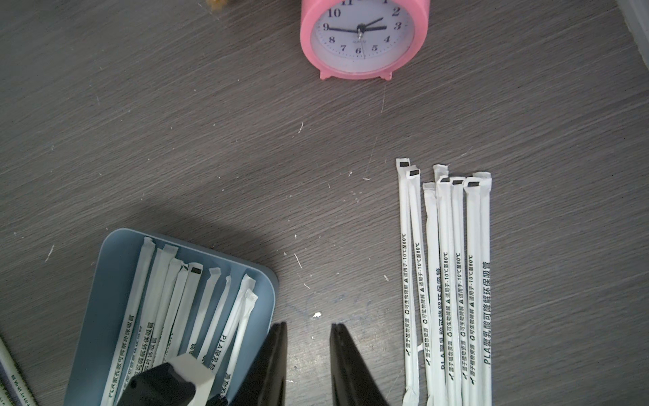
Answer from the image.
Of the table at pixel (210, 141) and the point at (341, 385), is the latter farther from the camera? no
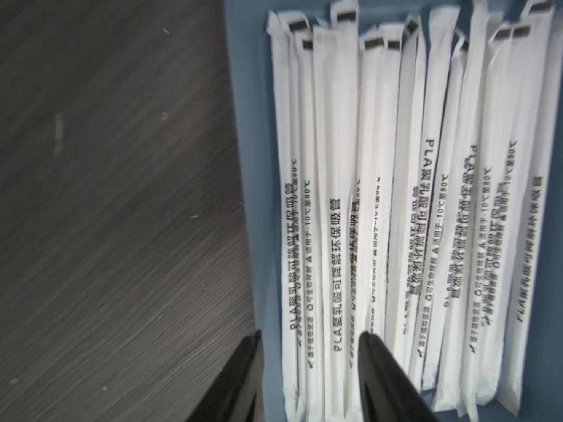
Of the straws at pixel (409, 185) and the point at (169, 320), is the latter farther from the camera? yes
